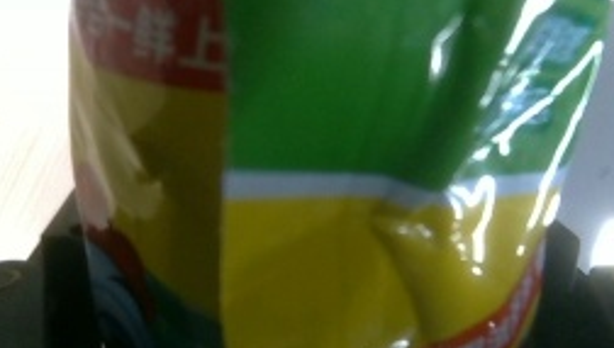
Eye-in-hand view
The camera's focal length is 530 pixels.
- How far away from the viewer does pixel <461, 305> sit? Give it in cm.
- Approximately 6.5 centimetres.
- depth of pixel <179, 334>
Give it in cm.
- Close to 6.3 centimetres.
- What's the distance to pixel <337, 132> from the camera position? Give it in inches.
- Roughly 2.2 inches from the viewpoint.
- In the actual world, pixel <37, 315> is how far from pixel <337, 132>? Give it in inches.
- 1.7 inches
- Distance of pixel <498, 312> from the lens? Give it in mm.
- 69 millimetres or so.
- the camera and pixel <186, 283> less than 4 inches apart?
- yes
